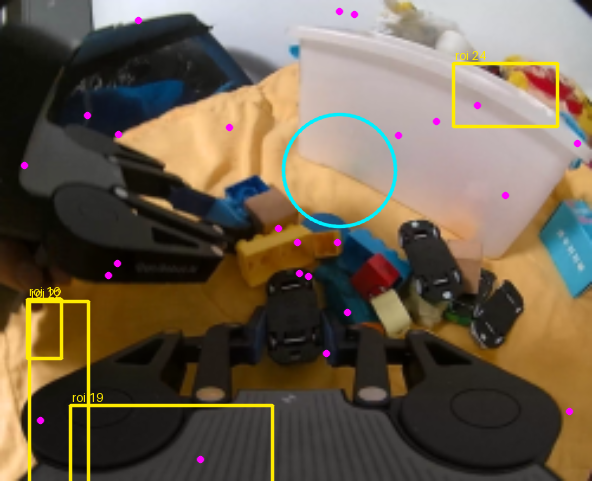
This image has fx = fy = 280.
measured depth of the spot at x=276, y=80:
41.2 centimetres
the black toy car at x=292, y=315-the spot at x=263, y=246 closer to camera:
the black toy car at x=292, y=315
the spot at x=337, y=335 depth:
10.0 centimetres
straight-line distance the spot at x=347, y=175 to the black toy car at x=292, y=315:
17.4 centimetres
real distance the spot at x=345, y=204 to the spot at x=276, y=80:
31.6 centimetres
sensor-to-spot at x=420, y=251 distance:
16.6 centimetres
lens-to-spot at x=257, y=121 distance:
30.0 centimetres
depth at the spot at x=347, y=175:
26.1 centimetres
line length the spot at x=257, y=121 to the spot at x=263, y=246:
20.1 centimetres
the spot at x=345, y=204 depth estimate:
23.3 centimetres
